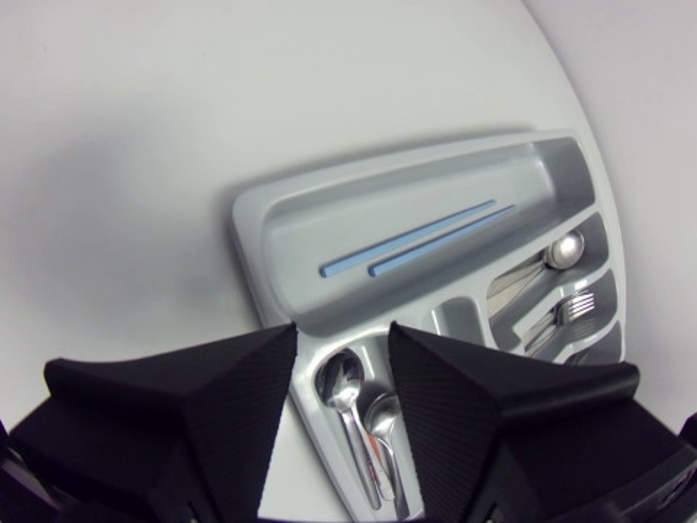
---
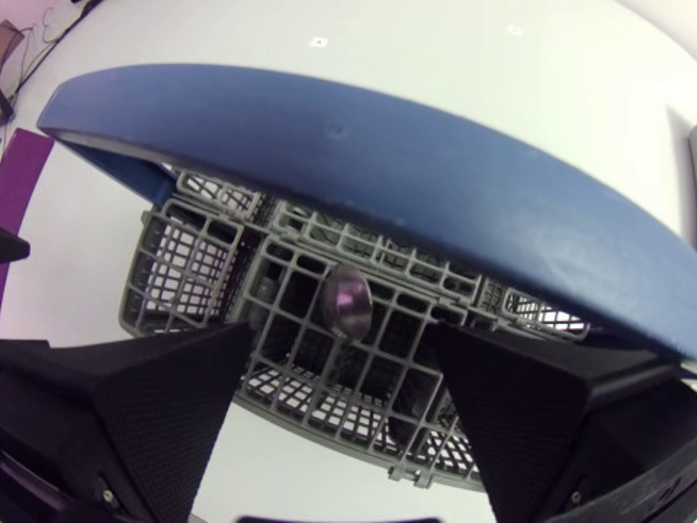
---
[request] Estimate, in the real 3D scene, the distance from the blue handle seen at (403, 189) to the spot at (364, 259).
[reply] roughly 99 mm
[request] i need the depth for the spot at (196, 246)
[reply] roughly 138 mm
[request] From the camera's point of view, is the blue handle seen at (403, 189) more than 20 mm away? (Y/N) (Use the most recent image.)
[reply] Y
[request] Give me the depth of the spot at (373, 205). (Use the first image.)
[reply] roughly 222 mm
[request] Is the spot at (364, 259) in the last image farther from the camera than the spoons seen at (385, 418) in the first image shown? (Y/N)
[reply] N
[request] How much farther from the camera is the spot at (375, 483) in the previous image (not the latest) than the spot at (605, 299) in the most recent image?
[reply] 165 mm
